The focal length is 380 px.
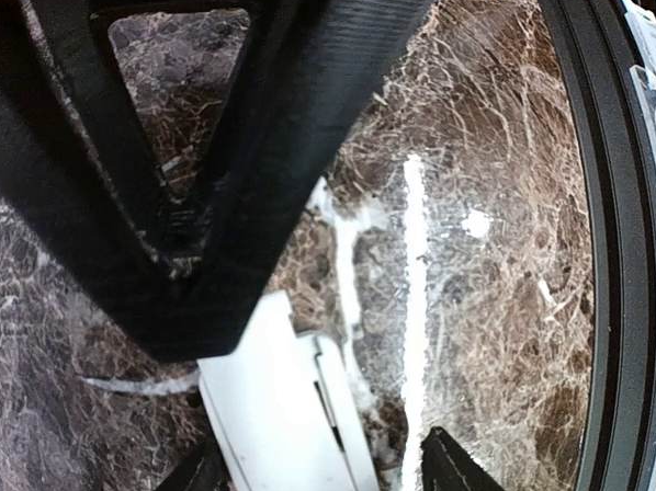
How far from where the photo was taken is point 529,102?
0.426ft

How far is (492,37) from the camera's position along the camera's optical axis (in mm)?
133

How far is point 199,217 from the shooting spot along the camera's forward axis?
0.268ft

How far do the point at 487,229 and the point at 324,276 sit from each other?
2.25 inches

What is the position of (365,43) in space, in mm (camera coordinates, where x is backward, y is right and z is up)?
(-33, 4, 20)

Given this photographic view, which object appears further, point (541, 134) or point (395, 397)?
point (541, 134)

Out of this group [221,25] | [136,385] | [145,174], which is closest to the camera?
[145,174]

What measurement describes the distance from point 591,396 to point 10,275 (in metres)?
0.219

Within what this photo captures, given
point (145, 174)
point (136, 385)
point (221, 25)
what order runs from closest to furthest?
point (145, 174), point (136, 385), point (221, 25)

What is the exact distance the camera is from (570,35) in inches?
5.60

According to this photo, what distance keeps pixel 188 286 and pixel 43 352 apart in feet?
0.293

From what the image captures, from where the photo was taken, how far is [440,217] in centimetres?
11.7

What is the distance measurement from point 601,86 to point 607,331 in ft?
0.378

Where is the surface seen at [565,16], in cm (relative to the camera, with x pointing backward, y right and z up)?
(-14.4, 12.5, 11.9)

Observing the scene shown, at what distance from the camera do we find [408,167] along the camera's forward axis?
118mm

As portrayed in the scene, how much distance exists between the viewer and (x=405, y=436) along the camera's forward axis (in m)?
0.105

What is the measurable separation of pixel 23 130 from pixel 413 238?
105 mm

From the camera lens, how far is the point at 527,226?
0.395ft

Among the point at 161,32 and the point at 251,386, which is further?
the point at 161,32

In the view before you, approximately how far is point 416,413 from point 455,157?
8.5 centimetres

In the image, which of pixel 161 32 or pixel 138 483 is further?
pixel 161 32

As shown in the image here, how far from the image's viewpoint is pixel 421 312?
0.112m

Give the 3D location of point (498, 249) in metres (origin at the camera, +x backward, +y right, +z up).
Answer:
(-0.118, 0.057, -0.001)
